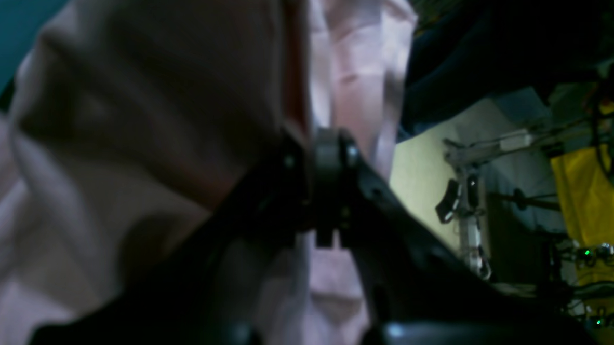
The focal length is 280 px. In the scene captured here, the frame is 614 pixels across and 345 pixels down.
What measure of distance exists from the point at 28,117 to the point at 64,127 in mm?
11

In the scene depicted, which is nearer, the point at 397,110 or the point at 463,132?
the point at 397,110

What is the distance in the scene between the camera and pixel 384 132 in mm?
235

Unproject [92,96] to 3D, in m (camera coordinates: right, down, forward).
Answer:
(-0.079, -0.028, 0.107)

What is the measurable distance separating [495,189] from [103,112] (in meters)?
2.89

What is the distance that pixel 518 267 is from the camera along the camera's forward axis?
2.28 m

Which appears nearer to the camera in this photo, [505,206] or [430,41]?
[430,41]

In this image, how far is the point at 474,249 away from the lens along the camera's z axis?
1.81 metres

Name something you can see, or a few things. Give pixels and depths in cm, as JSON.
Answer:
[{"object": "T-shirt", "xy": [137, 113], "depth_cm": 11.4}]

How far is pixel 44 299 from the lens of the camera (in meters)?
0.10

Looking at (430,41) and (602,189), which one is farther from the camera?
(602,189)

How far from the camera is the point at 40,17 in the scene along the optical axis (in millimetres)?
118

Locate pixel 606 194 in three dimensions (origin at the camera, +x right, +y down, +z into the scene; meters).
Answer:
(1.806, 0.135, 1.594)

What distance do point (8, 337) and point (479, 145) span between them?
241.0 centimetres

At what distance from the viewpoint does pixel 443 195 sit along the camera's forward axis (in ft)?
6.45

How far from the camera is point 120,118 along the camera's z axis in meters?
0.11

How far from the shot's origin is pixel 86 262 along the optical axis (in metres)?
0.10

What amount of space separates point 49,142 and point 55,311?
60 mm
